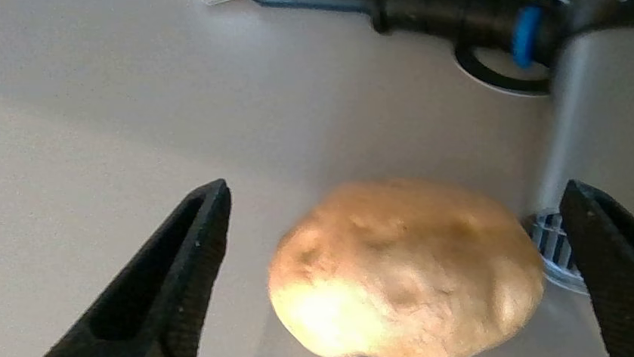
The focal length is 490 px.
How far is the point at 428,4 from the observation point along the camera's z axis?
282 millimetres

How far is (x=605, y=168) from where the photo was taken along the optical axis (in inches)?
7.15

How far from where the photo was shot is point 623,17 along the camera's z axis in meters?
0.20

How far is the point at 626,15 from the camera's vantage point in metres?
0.20

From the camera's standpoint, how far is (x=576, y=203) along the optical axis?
0.11 metres

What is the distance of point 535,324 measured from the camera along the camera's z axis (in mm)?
182

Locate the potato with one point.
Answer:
[406, 272]

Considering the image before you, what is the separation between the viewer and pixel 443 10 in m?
0.28

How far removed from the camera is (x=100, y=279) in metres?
0.20
